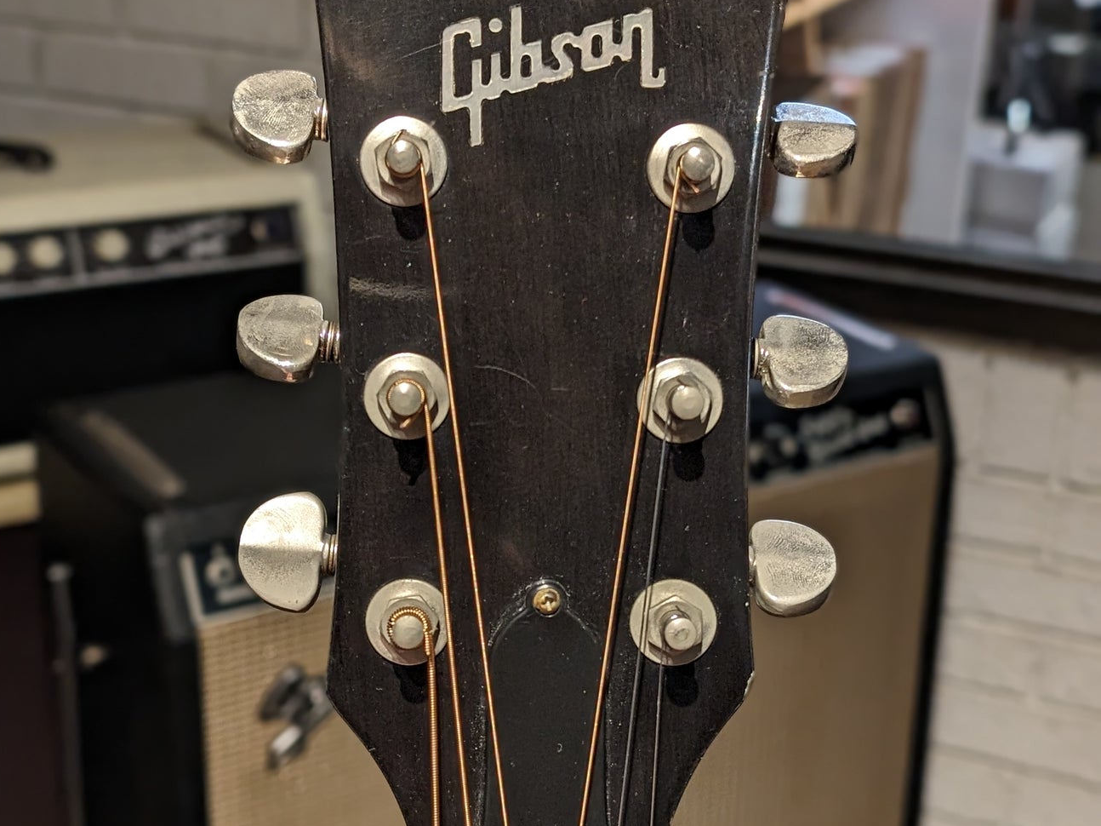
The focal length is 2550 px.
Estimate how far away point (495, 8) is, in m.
0.446
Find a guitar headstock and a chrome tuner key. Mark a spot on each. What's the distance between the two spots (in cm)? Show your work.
Guitar headstock: at (543, 387), depth ≈ 46.6 cm
Chrome tuner key: at (288, 551), depth ≈ 46.5 cm
Difference in the image plane ≈ 5.5 cm
Depth difference = 46.6 - 46.5 = 0.1 cm
Straight-line distance = √(difference in the image plane² + depth difference²) = √(5.5² + 0.1²) = 5.5 cm
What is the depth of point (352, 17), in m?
0.445
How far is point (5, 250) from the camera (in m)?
0.738
